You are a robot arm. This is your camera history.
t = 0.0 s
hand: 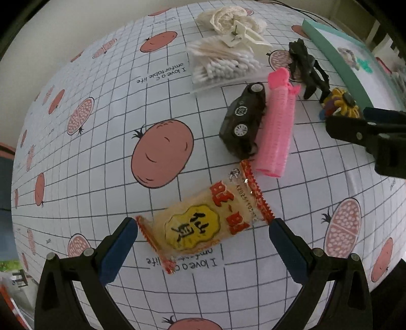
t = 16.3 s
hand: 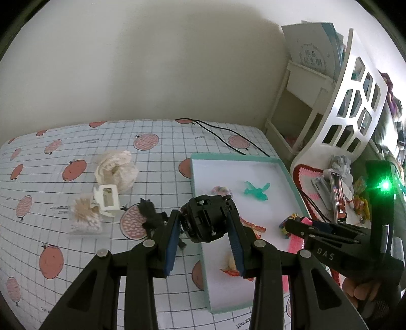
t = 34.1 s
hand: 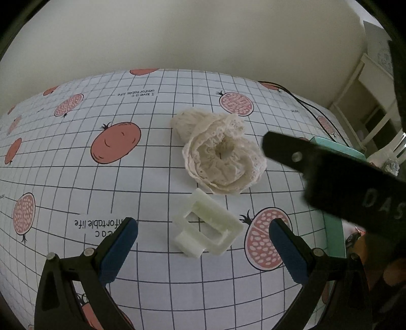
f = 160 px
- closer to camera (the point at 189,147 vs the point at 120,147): the point at 189,147
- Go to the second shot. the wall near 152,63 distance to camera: 38.3 cm
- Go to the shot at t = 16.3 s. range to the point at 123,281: 16.5 cm
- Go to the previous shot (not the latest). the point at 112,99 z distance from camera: 43.8 cm
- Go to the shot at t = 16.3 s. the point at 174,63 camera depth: 39.6 cm
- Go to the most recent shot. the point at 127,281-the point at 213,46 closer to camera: the point at 127,281
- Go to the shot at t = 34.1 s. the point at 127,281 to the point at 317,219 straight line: 23.2 cm
